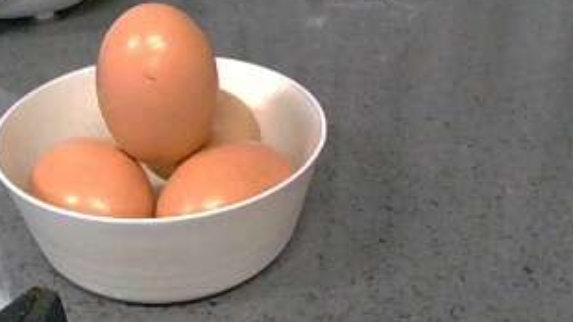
To move the top egg located at 158,82 onto the spot where the white bowl located at 161,248 is, which way and how far in camera left/right, up/down and forward/back? Use inches.
Answer:
right: 0.2 inches / down: 2.1 inches / back: 0.7 inches
The top egg located at 158,82 wider than 4 inches?
Answer:
nope
